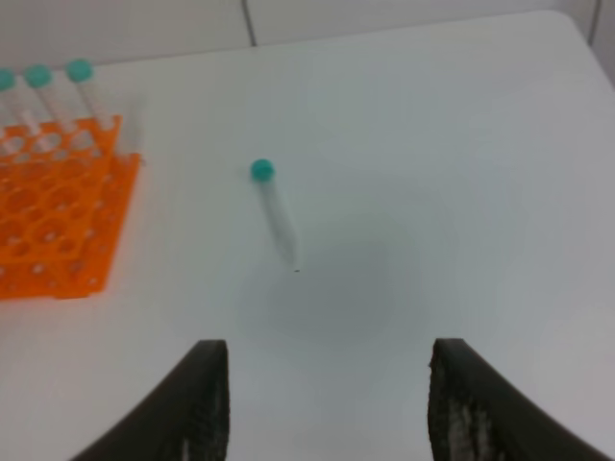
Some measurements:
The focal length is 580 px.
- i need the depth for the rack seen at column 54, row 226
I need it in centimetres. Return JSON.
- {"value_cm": 46.5}
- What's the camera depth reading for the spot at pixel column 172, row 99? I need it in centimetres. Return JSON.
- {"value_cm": 63.5}
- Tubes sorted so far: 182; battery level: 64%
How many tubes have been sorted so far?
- So far, 182 tubes have been sorted.
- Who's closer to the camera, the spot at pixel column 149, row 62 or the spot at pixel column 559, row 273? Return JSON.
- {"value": "spot at pixel column 559, row 273"}
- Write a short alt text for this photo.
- A capped clear tube lies on a pale surface between two dark gripper fingers and an orange rack holding more tubes.
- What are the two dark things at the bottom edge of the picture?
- Gripper fingers
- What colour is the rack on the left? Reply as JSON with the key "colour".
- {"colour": "orange"}
